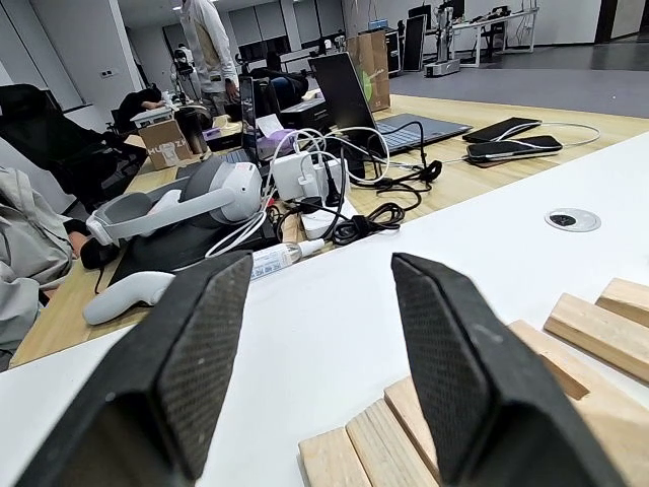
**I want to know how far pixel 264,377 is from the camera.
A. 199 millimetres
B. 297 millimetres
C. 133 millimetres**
B

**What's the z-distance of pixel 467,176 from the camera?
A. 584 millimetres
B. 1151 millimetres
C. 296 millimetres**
A

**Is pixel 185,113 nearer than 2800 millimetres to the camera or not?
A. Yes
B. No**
A

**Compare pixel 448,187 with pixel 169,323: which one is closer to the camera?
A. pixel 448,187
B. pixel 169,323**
B

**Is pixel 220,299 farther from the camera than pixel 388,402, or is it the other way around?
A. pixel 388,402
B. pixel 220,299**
A

